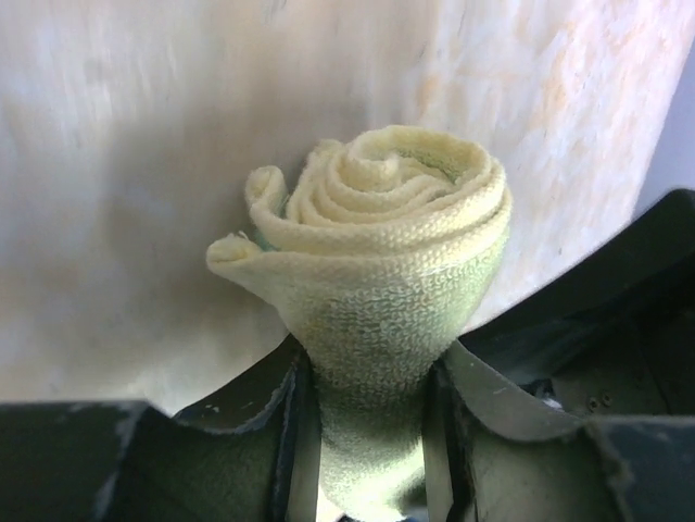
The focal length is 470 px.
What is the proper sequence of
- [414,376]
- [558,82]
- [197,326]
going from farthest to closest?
[558,82]
[197,326]
[414,376]

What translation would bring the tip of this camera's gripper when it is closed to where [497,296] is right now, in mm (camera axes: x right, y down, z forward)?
(91, 4, 155)

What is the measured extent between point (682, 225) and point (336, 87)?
11.1cm

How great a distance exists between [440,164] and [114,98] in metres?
0.07

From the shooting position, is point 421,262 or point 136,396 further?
point 136,396

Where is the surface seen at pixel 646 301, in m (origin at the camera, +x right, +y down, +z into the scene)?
(0.100, 0.014, 0.151)

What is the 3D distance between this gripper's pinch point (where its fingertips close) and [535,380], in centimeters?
8.9

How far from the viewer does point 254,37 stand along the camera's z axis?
112 millimetres

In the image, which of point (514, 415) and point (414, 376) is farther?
point (414, 376)

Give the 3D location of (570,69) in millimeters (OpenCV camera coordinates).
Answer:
(129, -111, 263)

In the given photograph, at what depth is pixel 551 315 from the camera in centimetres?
15.6

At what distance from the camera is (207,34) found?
0.10 metres

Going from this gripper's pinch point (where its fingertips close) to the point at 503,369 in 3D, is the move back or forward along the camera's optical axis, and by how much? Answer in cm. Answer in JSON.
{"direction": "forward", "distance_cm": 3.1}

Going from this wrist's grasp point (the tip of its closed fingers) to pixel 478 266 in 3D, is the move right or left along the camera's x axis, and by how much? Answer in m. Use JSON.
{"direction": "right", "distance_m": 0.018}

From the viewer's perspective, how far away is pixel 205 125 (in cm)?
11.1

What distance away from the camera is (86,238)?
10.0 centimetres

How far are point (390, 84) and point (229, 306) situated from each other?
87 millimetres

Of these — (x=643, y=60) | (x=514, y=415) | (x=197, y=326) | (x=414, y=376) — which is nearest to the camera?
(x=514, y=415)

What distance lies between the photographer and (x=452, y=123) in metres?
0.19

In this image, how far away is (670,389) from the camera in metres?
0.14

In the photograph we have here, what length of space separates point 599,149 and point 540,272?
11.2 cm

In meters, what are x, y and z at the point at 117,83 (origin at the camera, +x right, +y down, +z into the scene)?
(-0.045, -0.035, 0.094)

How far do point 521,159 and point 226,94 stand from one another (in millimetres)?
190

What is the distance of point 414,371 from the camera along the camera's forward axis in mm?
103

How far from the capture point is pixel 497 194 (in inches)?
3.76

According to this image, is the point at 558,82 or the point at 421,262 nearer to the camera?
the point at 421,262

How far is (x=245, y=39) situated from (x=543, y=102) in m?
0.19
